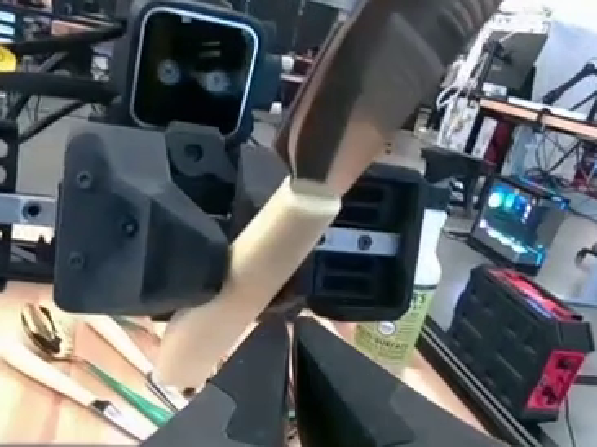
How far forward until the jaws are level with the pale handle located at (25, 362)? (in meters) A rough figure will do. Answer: 0.31 m
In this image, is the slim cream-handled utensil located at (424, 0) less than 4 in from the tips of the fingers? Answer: yes
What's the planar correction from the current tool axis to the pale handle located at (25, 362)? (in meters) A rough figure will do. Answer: left: 0.21 m, down: 0.21 m
